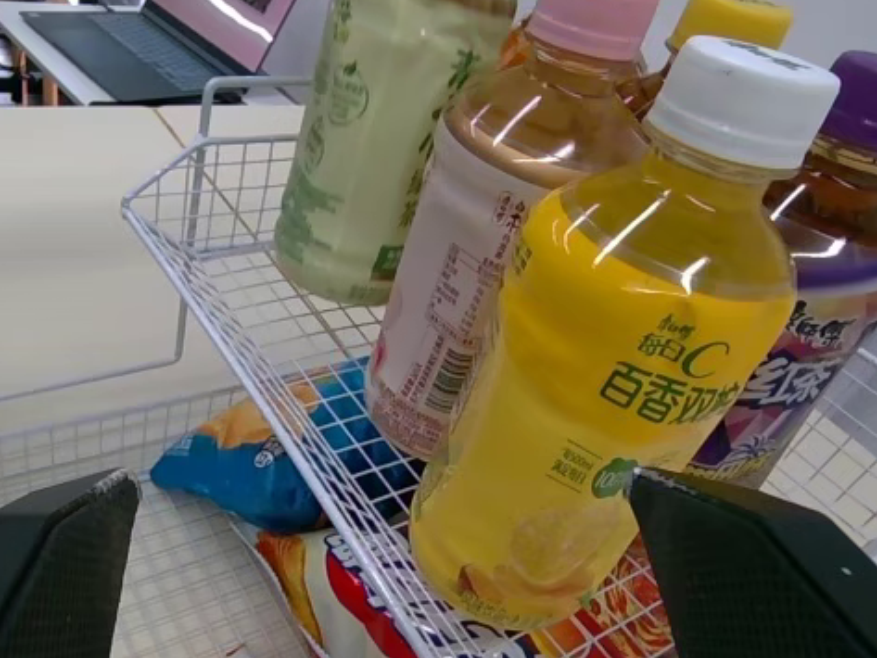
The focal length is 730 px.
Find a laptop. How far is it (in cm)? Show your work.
Location: (201, 30)
Edges: (47, 39), (273, 39)
Size in pixels = 273 - 47 = 226 px
Actual size ~ 30.2 cm
Distance from the camera = focal length * actual size / size in pixels = 730 * 30.2 / 226 = 97.5 cm
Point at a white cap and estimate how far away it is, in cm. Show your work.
Location: (744, 104)
Edges: (670, 73), (816, 132)
Size in pixels = sqrt((816 - 670)**2 + (132 - 73)**2) = 157 px
Actual size ~ 2.9 cm
Distance from the camera = focal length * actual size / size in pixels = 730 * 2.9 / 157 = 13.5 cm
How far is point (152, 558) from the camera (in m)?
0.358
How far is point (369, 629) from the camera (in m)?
0.288
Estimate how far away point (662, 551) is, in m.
0.095
